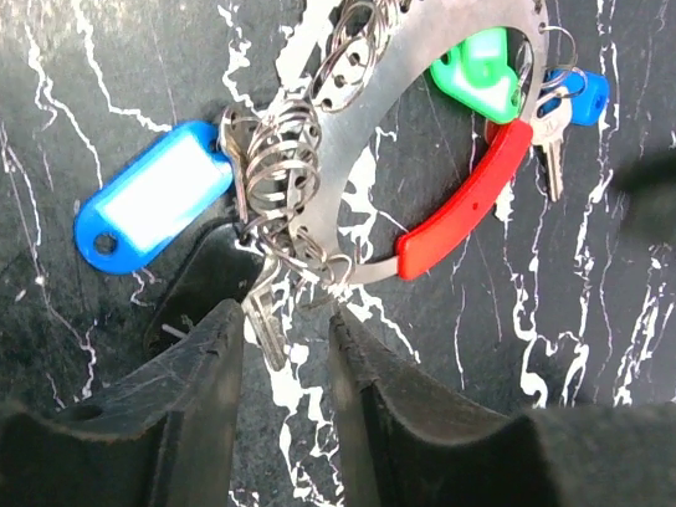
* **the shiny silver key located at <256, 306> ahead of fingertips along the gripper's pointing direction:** 1.3 cm
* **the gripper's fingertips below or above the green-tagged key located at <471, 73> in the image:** Below
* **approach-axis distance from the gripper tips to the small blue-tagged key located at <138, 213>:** 1.4 cm
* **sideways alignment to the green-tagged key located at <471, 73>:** Right: 6.5 cm
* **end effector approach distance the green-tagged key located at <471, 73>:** 8.4 cm
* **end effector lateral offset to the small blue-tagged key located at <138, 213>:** Left: 3.7 cm
